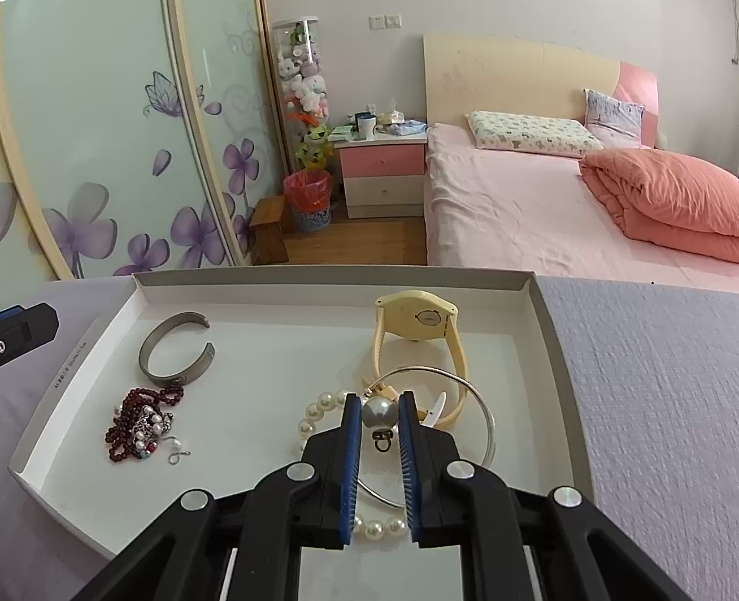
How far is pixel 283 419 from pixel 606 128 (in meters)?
2.13

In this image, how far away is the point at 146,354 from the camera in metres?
0.22

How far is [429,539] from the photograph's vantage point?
62mm

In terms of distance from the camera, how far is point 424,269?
226mm

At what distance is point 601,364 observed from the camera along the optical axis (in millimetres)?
188

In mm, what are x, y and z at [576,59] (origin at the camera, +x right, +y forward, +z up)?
(1160, 1367, 1398)

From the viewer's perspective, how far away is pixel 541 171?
1.24 m

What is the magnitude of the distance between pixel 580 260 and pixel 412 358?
0.78m

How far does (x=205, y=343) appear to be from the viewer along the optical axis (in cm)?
23.4

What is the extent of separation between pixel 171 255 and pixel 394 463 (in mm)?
1250

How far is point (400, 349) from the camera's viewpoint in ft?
0.70

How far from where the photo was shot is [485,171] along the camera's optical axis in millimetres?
1237

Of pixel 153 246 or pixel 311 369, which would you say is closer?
pixel 311 369

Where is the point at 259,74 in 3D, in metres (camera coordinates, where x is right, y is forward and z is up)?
(-0.626, 1.600, 1.278)

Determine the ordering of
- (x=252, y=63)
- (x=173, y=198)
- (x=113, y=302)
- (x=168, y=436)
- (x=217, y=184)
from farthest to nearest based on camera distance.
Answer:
(x=252, y=63) > (x=217, y=184) > (x=173, y=198) > (x=113, y=302) > (x=168, y=436)

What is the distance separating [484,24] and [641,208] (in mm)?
1429

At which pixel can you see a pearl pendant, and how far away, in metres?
[378, 414], 0.121 metres
